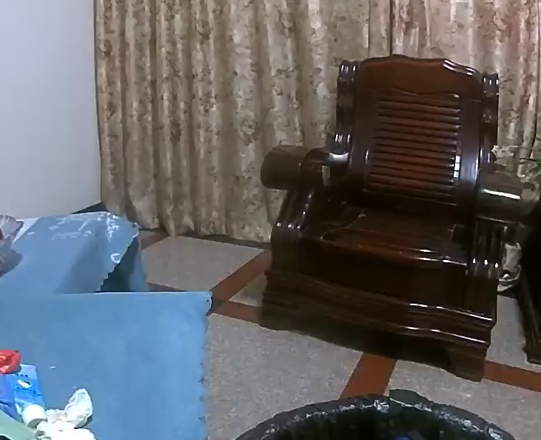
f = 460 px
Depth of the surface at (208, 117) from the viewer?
The surface at (208, 117) sits about 96.3 in away.

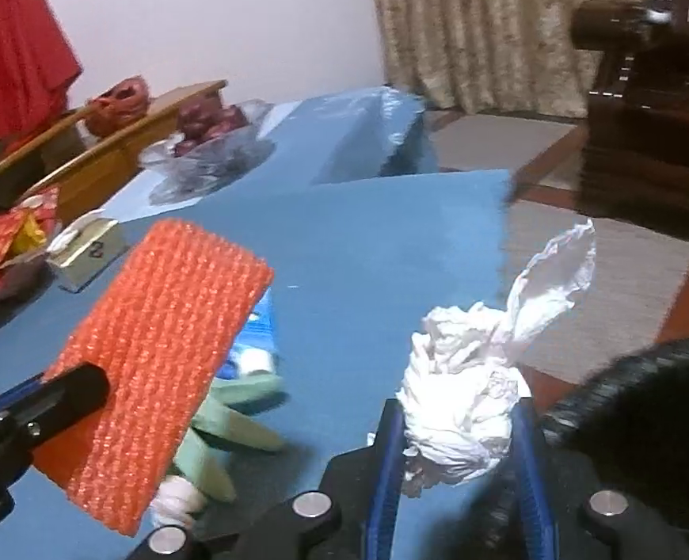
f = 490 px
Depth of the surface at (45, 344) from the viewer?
The surface at (45, 344) sits about 22.4 in away.

